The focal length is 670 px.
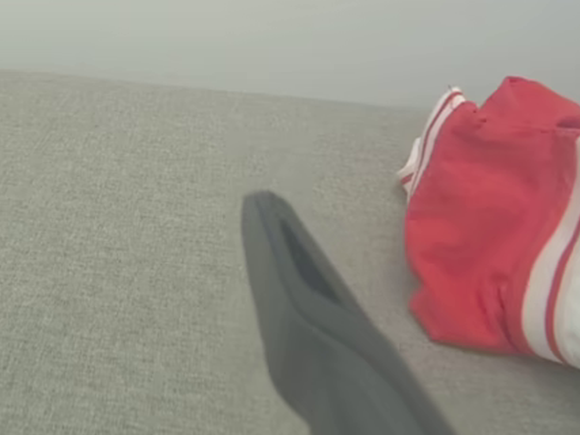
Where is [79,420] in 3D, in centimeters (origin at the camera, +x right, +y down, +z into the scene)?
(-7.4, 7.2, 23.0)

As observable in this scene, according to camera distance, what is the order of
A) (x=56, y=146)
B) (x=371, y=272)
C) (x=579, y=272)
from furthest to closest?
(x=56, y=146), (x=371, y=272), (x=579, y=272)

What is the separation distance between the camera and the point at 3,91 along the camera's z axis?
17.35 inches

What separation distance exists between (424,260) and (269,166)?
4.82 inches

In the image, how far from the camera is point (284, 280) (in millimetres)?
86

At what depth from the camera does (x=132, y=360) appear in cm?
25.4

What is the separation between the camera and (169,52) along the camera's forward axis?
0.641 metres

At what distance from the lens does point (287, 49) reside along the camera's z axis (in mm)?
647

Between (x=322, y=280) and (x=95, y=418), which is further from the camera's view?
(x=95, y=418)

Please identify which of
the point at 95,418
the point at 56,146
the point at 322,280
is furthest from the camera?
the point at 56,146

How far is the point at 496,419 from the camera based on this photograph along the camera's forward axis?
0.878ft

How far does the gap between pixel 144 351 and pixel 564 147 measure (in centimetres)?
17.9

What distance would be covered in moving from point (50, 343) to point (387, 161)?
0.235 meters

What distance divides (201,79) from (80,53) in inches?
4.95

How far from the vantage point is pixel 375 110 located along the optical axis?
0.487 meters

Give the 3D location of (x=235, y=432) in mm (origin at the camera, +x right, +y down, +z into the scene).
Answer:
(-20, 75, 241)

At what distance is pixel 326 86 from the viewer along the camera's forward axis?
670 mm

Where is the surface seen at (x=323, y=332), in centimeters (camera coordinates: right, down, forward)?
(0.3, 1.3, 8.0)

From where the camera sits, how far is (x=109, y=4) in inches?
24.05

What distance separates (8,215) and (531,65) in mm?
529

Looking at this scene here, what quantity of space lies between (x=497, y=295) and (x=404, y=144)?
17.2 centimetres

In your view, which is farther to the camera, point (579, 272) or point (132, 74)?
point (132, 74)

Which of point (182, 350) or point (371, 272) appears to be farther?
point (371, 272)
